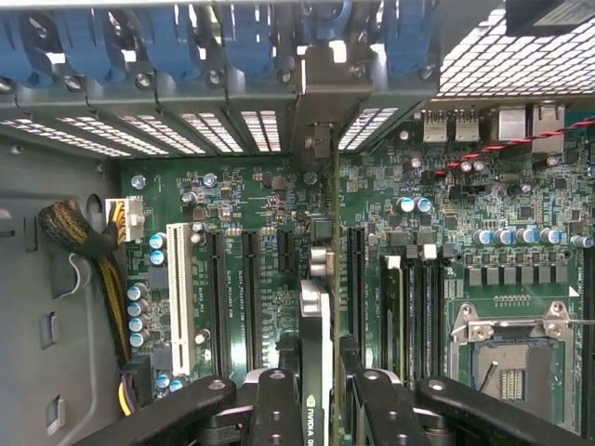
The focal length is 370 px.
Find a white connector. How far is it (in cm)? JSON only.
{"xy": [178, 232], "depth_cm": 20.3}
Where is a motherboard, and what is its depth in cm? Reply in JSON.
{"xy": [461, 274], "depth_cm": 22.0}
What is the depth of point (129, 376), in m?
0.198
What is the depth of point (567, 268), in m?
0.221
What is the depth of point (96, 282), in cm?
19.6
